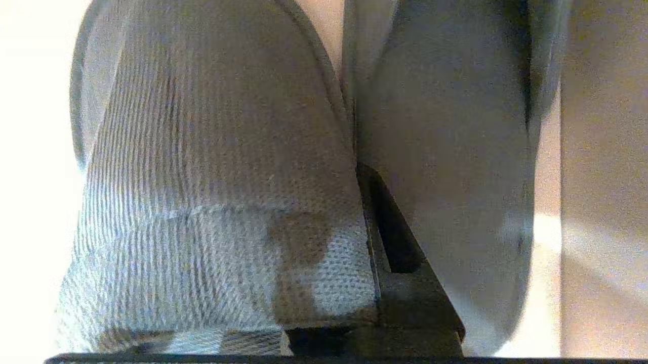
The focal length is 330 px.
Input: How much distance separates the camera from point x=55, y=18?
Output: 122 mm
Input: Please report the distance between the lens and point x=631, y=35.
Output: 118 mm
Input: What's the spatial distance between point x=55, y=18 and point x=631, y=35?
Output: 215 mm
